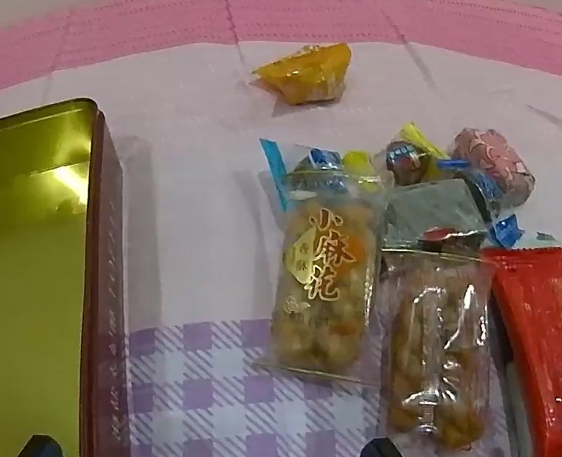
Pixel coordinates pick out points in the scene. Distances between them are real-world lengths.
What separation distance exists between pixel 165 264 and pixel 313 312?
0.078 m

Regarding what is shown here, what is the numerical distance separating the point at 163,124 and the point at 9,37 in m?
0.271

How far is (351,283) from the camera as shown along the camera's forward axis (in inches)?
7.31

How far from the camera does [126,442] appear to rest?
0.151 meters

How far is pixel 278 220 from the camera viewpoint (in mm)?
229

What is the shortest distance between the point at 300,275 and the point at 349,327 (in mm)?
31

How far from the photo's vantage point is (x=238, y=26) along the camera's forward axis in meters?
0.357

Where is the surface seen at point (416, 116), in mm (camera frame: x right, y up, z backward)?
(93, 78, -287)

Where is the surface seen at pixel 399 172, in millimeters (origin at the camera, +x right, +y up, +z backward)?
(64, 32, -236)

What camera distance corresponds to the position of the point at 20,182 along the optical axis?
0.797 feet

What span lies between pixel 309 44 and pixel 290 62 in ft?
0.297

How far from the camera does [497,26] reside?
1.313 feet

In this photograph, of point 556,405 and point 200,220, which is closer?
point 556,405

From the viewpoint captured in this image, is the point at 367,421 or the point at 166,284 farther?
the point at 166,284

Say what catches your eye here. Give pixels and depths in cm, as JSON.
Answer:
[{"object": "open maroon tin", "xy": [103, 338], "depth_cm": 14.8}, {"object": "yellow packet", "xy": [305, 74], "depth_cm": 26.4}, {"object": "red packet", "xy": [558, 359], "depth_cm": 16.6}, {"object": "pink-wrapped cake", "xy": [497, 164], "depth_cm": 23.4}]

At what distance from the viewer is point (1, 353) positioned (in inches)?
6.96

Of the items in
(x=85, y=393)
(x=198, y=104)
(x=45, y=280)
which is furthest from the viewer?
(x=198, y=104)

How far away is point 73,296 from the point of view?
0.648 feet
